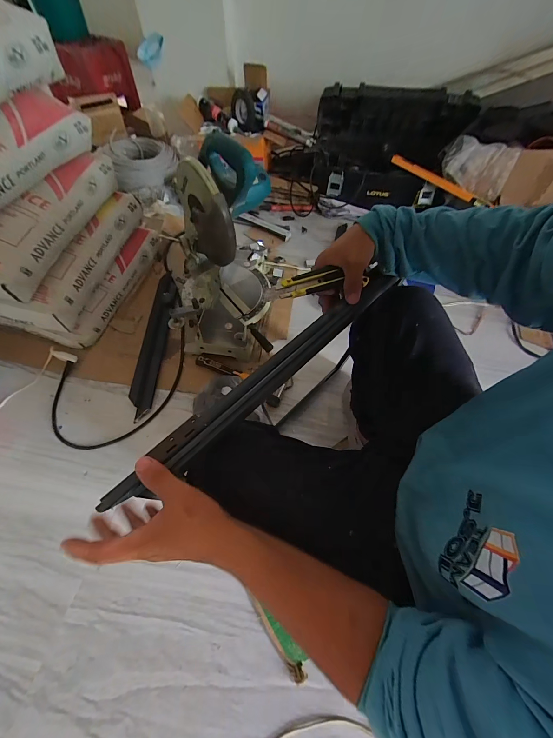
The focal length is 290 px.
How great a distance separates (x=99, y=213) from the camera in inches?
36.99

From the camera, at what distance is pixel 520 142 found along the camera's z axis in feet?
3.896

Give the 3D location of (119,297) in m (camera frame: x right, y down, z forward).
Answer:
(-0.561, -0.257, 1.052)

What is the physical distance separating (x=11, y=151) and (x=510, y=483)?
3.610 feet

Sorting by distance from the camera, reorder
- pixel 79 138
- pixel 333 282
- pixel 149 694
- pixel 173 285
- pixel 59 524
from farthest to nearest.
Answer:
pixel 173 285
pixel 79 138
pixel 59 524
pixel 149 694
pixel 333 282

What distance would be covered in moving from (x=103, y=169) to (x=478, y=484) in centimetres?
121.8

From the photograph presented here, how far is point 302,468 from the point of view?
377 mm

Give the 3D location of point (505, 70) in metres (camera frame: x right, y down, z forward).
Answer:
(0.991, -1.288, 1.270)

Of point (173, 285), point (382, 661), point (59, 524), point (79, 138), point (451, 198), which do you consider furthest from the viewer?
point (451, 198)

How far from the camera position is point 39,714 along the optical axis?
0.561 meters

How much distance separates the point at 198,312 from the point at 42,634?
0.822 metres

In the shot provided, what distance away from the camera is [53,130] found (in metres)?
0.752

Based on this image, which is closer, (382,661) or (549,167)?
(382,661)

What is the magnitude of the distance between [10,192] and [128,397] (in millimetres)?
571

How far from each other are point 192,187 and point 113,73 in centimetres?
179.8

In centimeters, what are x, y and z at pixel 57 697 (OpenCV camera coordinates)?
(-42.7, 63.9, 57.3)

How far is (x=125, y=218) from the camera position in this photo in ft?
3.322

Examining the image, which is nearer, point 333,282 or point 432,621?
point 432,621

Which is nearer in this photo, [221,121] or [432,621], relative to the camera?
[432,621]

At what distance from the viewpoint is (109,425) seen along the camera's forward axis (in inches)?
33.59

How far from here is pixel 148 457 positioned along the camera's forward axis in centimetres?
30.1

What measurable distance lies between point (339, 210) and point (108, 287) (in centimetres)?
108.6

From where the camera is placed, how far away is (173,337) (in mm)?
1028
